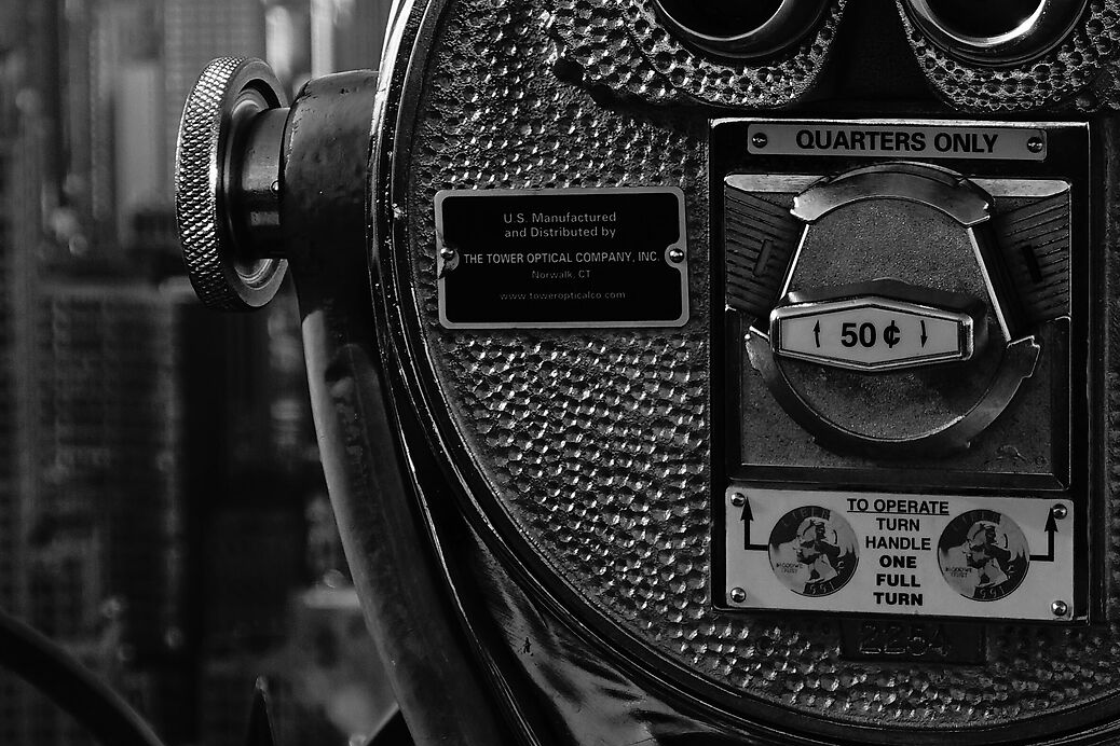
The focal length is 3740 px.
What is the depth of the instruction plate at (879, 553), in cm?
96.5
